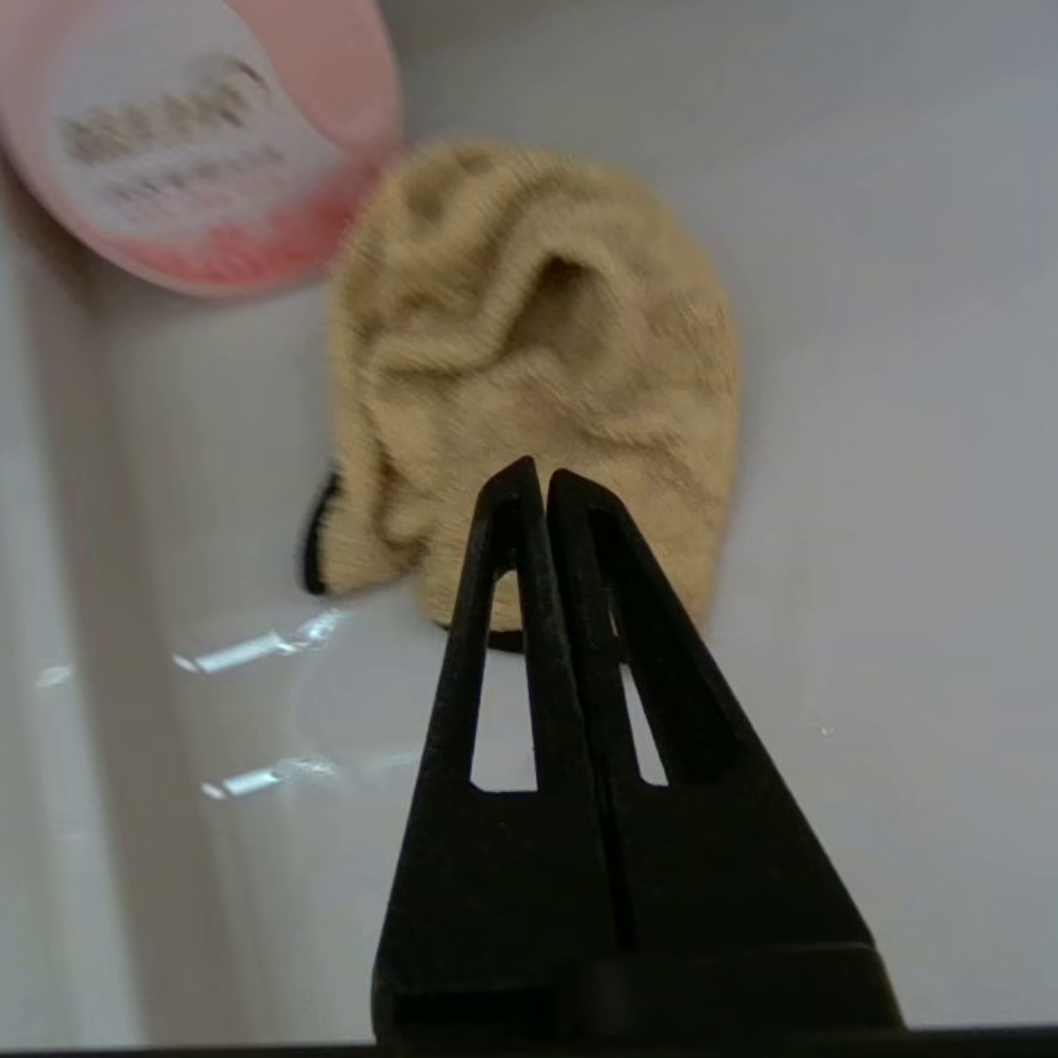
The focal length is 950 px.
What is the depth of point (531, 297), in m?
0.248
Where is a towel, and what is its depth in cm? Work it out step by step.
Position in the image: (529, 303)
Endpoints: (331, 371), (736, 410)
Size in the image = sqrt((736 - 331)**2 + (410 - 371)**2) = 407 px
Physical size ~ 11.7 cm
Distance = focal length * physical size / size in the image = 950 * 11.7 / 407 = 27.3 cm
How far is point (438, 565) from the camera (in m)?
0.262
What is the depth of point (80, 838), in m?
0.215
